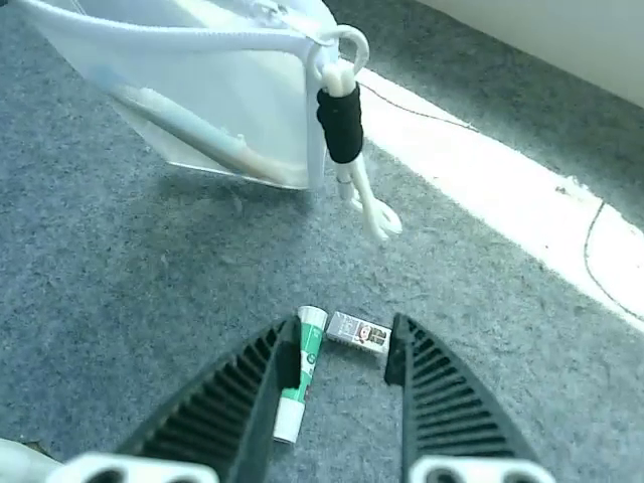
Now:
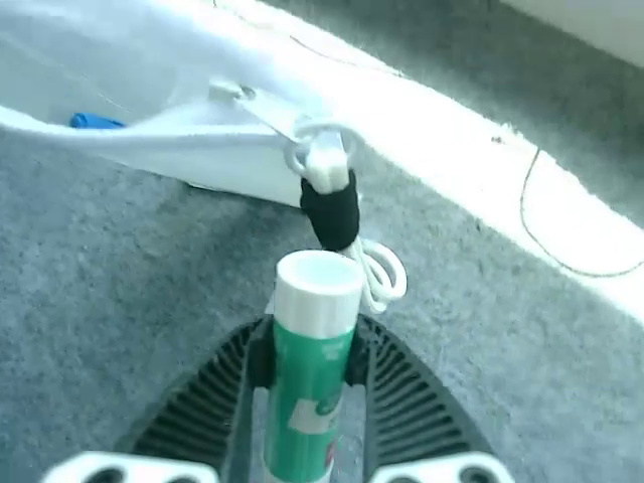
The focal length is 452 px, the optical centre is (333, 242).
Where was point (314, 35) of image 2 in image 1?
[392, 90]
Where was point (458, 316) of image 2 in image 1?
[518, 348]
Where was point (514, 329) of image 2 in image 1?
[575, 367]
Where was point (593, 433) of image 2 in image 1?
out of view
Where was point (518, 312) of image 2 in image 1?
[579, 351]
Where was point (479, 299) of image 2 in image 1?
[539, 334]
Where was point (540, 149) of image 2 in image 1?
[605, 203]
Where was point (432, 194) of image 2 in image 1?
[495, 233]
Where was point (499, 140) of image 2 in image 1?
[563, 190]
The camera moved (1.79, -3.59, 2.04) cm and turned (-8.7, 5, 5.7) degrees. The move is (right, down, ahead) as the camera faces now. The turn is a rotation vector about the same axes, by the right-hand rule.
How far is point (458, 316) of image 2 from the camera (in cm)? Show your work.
Match in image 1: (518, 348)
Lens distortion: small
With the camera's turn undone = (518, 348) rotated by (8.7, -5, -5.7) degrees = (476, 260)
Parallax in y = 260 - 316 = -56 px
Pixels from centre = 260 - 242 = 18 px
Depth = (focal length * move down - pixels from centre * move ahead) / parallax = (452 * (-3.59) - 18 * 2.04) / (-56) = (-1622.68 - 36.72) / (-56) = -1659.4 / (-56) = 29.6 cm
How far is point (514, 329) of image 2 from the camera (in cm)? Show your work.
Match in image 1: (575, 367)
Lens distortion: small
With the camera's turn undone = (575, 367) rotated by (8.7, -5, -5.7) degrees = (528, 271)
Parallax in y = 271 - 329 = -58 px
Pixels from centre = 271 - 242 = 29 px
Depth = (focal length * move down - pixels from centre * move ahead) / parallax = (452 * (-3.59) - 29 * 2.04) / (-58) = (-1622.68 - 59.16) / (-58) = -1681.84 / (-58) = 29.0 cm
